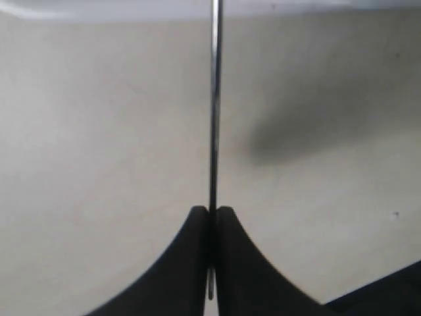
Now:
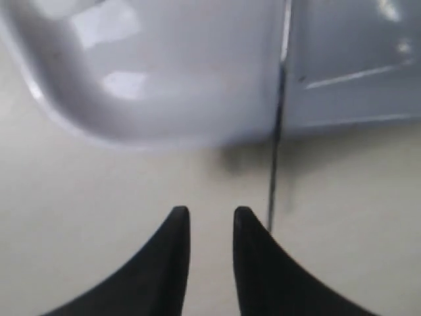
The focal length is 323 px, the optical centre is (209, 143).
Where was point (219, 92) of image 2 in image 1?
out of view
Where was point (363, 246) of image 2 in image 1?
[282, 186]
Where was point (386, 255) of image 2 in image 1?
[305, 197]
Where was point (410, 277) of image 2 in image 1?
[329, 226]
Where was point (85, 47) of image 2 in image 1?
out of view
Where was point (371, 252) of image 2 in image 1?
[290, 194]
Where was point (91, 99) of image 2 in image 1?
out of view
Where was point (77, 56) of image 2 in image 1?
out of view
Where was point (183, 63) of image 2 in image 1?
out of view
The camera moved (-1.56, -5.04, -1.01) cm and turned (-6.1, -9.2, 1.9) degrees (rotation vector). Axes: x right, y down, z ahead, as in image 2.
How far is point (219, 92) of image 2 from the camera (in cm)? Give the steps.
Match in image 1: out of view, so can't triangulate
Estimated depth ≈ 11.6 cm
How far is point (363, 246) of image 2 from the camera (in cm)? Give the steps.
Match in image 1: (282, 186)
Lens distortion: small
Without the rotation = (282, 186) rotated by (6.1, 9.2, -1.9) degrees = (339, 149)
Disparity in y = 149 − 246 = -97 px
Pixels from centre = 149 − 143 = 6 px
Depth = (focal length × move down − pixels from centre × move ahead) / disparity = (323 × (-5.04) − 6 × (-1.01)) / (-97) = (-1627.92 − (-6.06)) / (-97) = -1621.86 / (-97) = 16.7 cm
